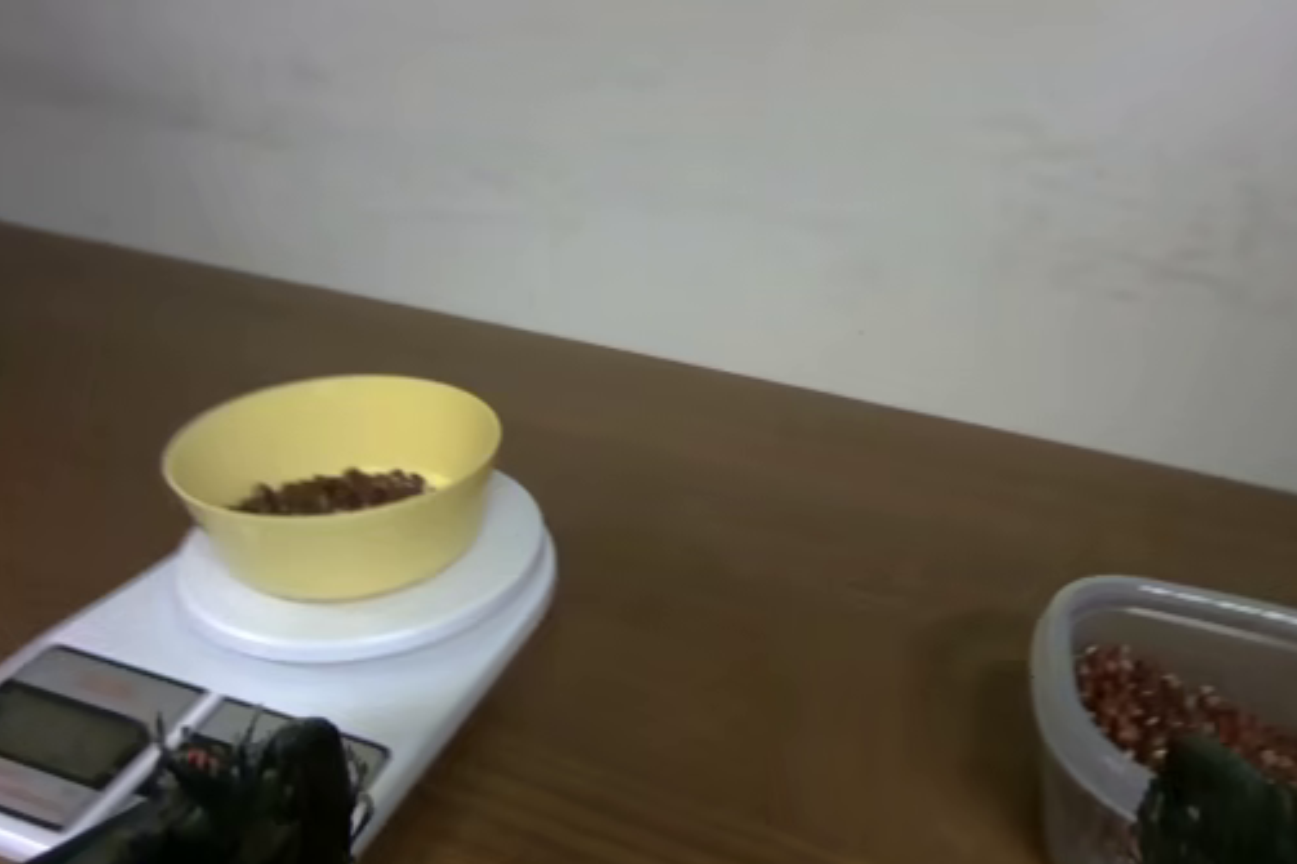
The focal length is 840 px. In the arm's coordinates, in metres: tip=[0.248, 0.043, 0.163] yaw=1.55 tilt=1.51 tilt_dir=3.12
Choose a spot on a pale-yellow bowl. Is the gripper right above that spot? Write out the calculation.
Pale-yellow bowl: pixel (297, 429)
Spot straight below the gripper: below the picture
Error right in the picture ≈ -0.196 m
Error up in the picture ≈ 0.259 m
Picture right, in the arm's axes = (cos(yaw), sin(yaw)) = (cos(1.55), sin(1.55)) = (0.021, 1.000)
Picture up, in the arm's axes = (-sin(yaw), cos(yaw)) = (-1.000, 0.021)
Move = error right * picture right + error up * picture up = -0.196 * (0.021, 1.000) + 0.259 * (-1.000, 0.021) = (-0.263, -0.191) m
Target = tip + move = (0.248, 0.043) + (-0.263, -0.191) = (-0.015, -0.148) m
Length of the move = sqrt((-0.263)^2 + (-0.191)^2) = 0.325 m
Lined up (within 0.02 m)? 0.325 >= 0.02, so no
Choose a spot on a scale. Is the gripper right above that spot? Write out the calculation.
Scale: pixel (217, 658)
Spot straight below the gripper: below the picture
Error right in the picture ≈ -0.185 m
Error up in the picture ≈ 0.164 m
Picture right, in the arm's axes = (cos(yaw), sin(yaw)) = (cos(1.55), sin(1.55)) = (0.021, 1.000)
Picture up, in the arm's axes = (-sin(yaw), cos(yaw)) = (-1.000, 0.021)
Move = error right * picture right + error up * picture up = -0.185 * (0.021, 1.000) + 0.164 * (-1.000, 0.021) = (-0.168, -0.182) m
Target = tip + move = (0.248, 0.043) + (-0.168, -0.182) = (0.080, -0.139) m
Length of the move = sqrt((-0.168)^2 + (-0.182)^2) = 0.248 m
Lined up (within 0.02 m)? 0.248 >= 0.02, so no
